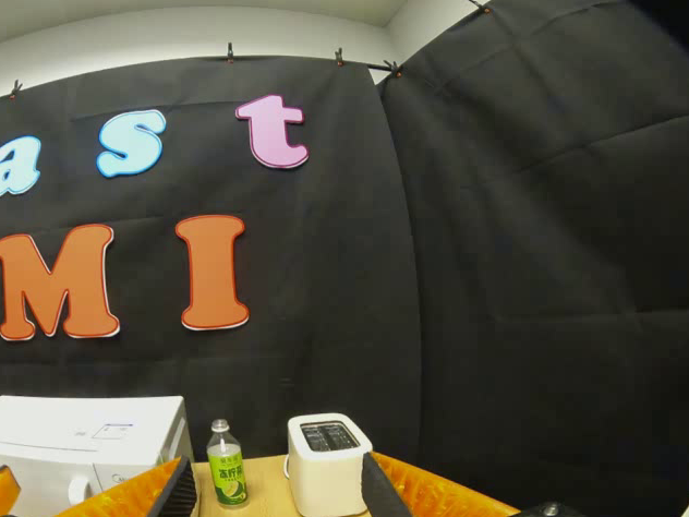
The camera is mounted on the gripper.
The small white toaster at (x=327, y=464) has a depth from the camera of 44cm.
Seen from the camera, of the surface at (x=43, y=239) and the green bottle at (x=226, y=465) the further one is the surface at (x=43, y=239).
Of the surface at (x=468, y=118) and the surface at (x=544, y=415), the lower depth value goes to the surface at (x=544, y=415).
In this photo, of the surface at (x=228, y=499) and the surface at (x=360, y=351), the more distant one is the surface at (x=360, y=351).
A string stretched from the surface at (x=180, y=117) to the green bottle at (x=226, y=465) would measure 102cm.
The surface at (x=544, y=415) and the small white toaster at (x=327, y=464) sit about 53cm from each other.
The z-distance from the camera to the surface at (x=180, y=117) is 88cm.
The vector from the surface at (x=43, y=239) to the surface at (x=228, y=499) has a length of 86cm.
